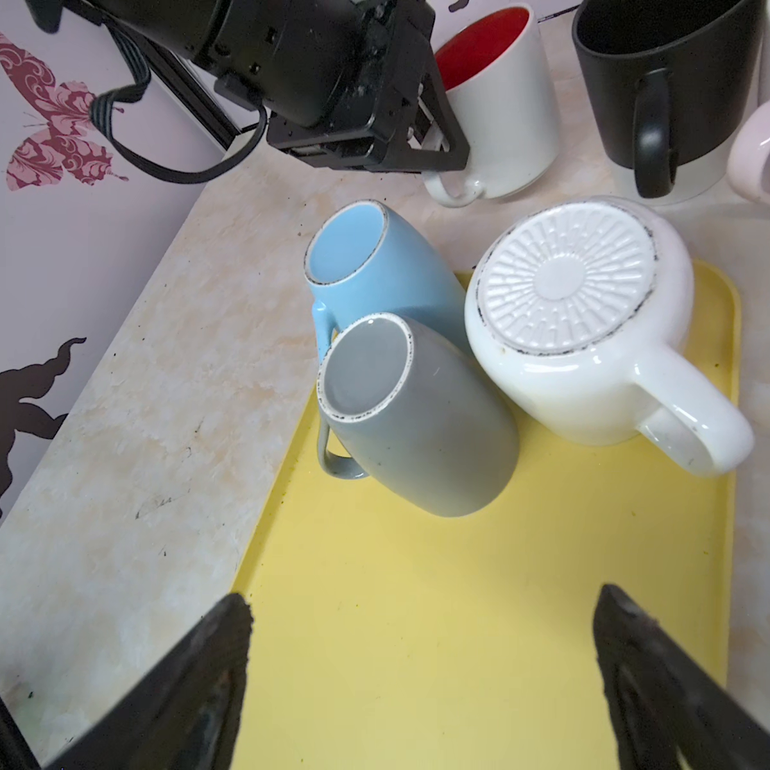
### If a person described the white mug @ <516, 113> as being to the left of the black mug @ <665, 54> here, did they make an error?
no

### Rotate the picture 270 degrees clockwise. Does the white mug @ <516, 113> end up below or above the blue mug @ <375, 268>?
above

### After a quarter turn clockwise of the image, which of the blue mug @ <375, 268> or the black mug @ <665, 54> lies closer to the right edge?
the black mug

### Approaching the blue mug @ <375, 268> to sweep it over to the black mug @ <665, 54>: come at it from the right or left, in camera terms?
left

